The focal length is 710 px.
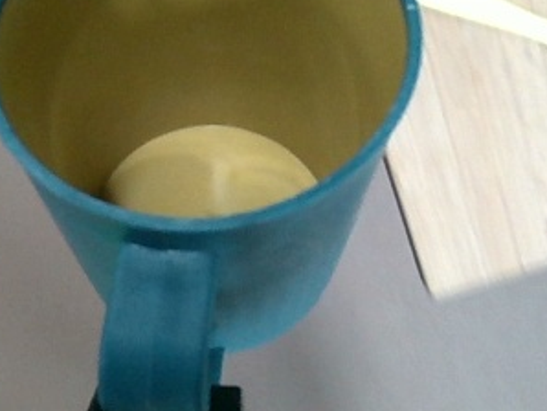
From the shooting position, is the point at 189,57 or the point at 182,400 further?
the point at 189,57

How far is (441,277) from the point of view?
511mm

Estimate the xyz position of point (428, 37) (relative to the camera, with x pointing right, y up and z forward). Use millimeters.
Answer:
(96, 105, 448)

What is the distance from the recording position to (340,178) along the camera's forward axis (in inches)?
4.64

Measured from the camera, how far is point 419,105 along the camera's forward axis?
1.522 ft

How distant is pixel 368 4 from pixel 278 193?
8.2 centimetres

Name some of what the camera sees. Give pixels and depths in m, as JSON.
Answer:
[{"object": "cup", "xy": [199, 103], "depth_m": 0.207}]

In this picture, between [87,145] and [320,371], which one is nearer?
[87,145]

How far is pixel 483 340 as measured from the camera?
53.6 centimetres

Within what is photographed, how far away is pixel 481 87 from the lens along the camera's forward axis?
18.15 inches

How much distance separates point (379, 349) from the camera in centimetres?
53.7

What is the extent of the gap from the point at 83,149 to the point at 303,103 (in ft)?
0.194

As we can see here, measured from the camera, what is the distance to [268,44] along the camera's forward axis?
17.4cm

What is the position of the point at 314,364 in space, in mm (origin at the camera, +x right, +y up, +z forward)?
(30, -118, 540)

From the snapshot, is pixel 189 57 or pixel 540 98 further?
pixel 540 98

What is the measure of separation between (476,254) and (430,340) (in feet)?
0.250

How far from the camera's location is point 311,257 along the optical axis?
138 millimetres

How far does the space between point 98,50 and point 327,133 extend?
0.061m
